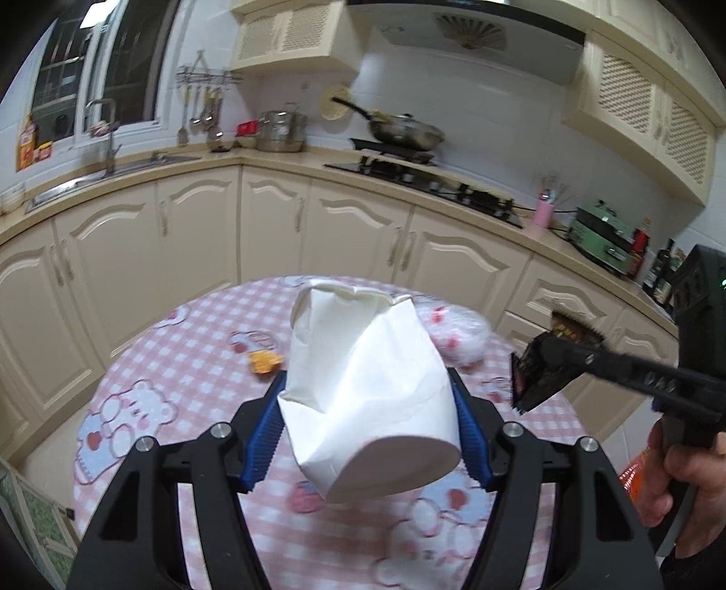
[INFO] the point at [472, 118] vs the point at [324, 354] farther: point at [472, 118]
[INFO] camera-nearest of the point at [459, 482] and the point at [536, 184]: point at [459, 482]
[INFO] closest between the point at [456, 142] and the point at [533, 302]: point at [533, 302]
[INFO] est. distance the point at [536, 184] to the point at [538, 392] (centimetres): 128.7
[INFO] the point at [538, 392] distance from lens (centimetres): 17.1
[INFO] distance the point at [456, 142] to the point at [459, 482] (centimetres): 138.4
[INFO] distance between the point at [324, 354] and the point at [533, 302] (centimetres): 89.2
